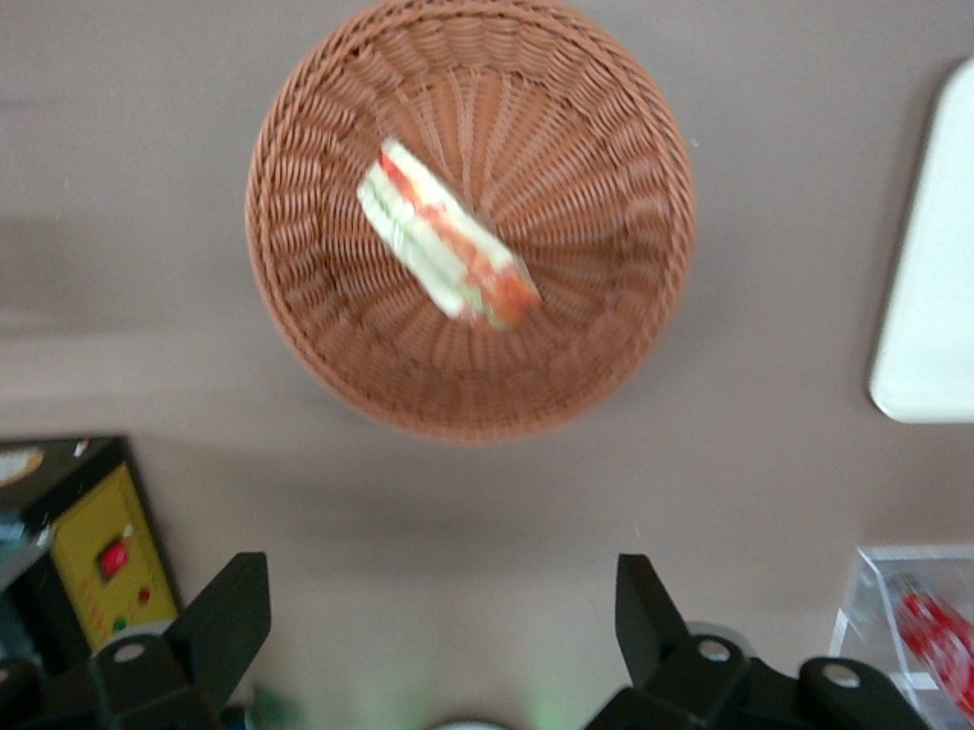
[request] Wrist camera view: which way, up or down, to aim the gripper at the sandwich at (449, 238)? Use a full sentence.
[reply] To face the sandwich at (449, 238) head-on, the arm should shift in its camera frame up.
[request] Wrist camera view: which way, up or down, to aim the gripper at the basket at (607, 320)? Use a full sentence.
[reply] To face the basket at (607, 320) head-on, the arm should shift in its camera frame up.
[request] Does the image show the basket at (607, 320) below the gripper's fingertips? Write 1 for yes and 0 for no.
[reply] 0.
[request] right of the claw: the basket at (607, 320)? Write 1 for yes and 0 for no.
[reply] 1
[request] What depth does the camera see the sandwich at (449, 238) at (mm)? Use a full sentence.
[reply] The distance between the camera and the sandwich at (449, 238) comes out to 339 millimeters.
